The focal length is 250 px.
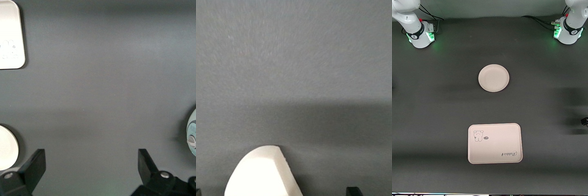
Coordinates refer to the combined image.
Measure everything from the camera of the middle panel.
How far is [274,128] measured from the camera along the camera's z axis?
0.557 feet

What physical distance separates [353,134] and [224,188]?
100mm

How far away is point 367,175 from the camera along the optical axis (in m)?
0.17

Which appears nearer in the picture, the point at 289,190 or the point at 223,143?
the point at 289,190

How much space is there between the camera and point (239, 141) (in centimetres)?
17.2

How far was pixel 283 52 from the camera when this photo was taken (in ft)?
0.54

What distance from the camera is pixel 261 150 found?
161 millimetres

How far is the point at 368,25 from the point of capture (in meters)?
0.16

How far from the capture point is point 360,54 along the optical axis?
162 mm

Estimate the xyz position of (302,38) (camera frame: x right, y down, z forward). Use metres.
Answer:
(0.005, -0.039, 0.164)

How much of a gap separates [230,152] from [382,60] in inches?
4.75

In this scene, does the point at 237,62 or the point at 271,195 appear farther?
the point at 237,62

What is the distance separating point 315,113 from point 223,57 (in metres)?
0.07

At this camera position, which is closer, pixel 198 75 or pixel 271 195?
pixel 271 195

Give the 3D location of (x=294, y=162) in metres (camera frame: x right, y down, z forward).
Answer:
(0.000, 0.045, 0.171)

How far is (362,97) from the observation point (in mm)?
165

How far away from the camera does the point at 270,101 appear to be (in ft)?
0.55

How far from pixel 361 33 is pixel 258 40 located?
67 mm

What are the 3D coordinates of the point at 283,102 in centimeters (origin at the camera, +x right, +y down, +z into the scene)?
(-0.7, 0.3, 16.8)

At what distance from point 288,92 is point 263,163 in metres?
0.05

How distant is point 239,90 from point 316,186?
8.6cm
